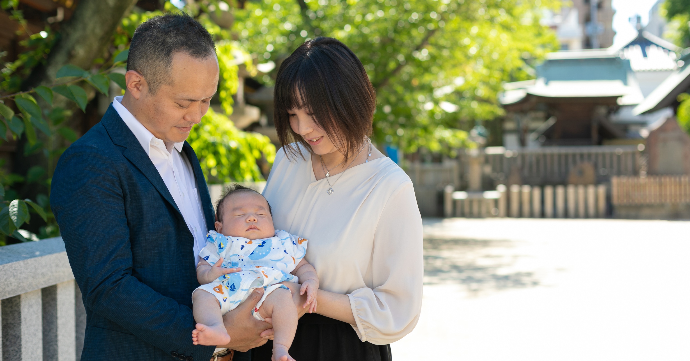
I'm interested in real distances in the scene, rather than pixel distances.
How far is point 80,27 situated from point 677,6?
30.5 metres

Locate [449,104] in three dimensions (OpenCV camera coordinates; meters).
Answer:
(2.51, -1.83, 12.66)

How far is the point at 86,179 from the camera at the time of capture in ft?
4.69

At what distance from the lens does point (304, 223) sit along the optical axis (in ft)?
6.37

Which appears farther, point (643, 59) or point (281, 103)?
point (643, 59)

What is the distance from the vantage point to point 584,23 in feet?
126

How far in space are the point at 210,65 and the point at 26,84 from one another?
100 inches

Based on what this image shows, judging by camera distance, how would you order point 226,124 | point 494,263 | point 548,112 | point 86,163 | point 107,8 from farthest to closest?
1. point 548,112
2. point 494,263
3. point 226,124
4. point 107,8
5. point 86,163

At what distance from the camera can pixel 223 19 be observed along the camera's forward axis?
221 inches

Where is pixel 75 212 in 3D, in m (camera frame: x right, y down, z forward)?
(-0.72, 0.09, 1.40)

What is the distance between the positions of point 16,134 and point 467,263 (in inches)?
241

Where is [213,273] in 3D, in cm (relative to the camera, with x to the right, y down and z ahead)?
(-41, 29, 162)

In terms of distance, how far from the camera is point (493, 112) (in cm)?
1469

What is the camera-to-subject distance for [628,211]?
42.9 ft

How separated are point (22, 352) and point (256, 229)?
4.09 feet

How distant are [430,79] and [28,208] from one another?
952cm

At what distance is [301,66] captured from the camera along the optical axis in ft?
5.90

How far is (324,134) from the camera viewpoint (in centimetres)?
182

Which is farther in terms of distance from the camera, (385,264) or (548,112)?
(548,112)

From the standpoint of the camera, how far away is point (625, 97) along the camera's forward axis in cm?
1719

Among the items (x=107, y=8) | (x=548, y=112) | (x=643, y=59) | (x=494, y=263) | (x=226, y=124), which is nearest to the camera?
(x=107, y=8)

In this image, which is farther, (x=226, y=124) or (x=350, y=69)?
(x=226, y=124)

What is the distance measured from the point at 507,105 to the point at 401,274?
16.5 meters
